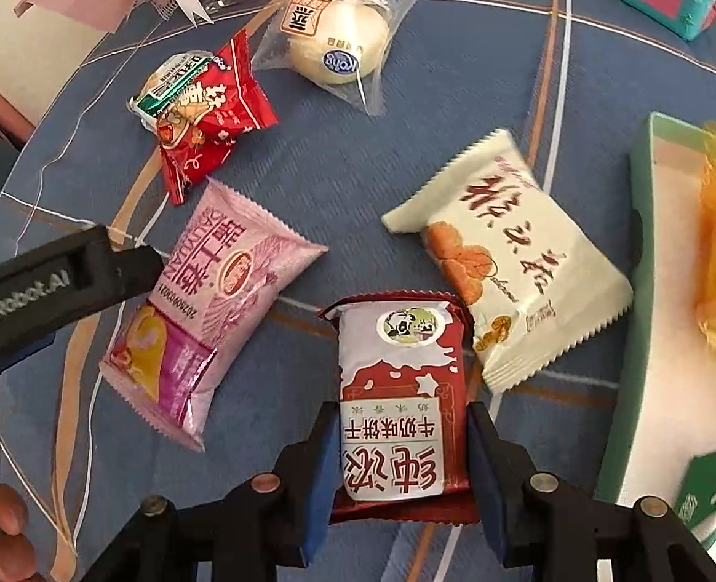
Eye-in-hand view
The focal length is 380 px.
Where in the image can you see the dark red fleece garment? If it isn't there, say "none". none
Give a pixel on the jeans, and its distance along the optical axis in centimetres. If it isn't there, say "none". none
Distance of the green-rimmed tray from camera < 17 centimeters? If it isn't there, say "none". yes
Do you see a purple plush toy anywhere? no
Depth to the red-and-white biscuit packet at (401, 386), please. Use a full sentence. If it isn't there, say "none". Relative to the camera, the red-and-white biscuit packet at (401, 386) sits at a depth of 11.2 centimeters.
